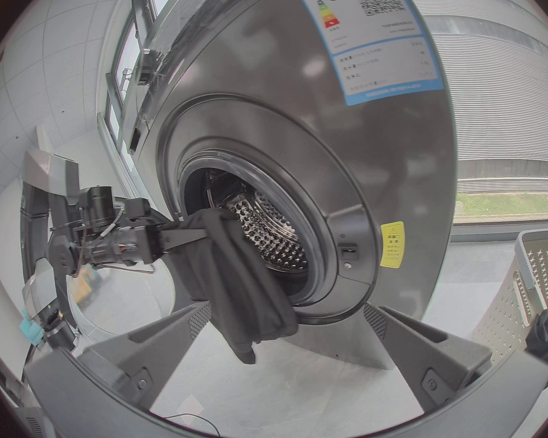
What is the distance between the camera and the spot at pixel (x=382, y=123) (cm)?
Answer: Approx. 8.7 centimetres
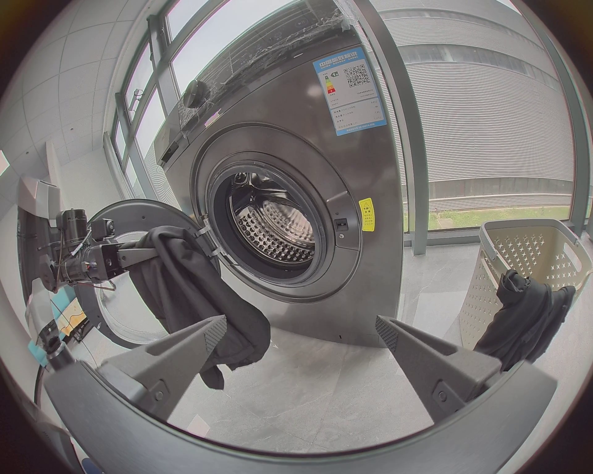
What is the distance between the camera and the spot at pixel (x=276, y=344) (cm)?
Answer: Approx. 56.8 centimetres
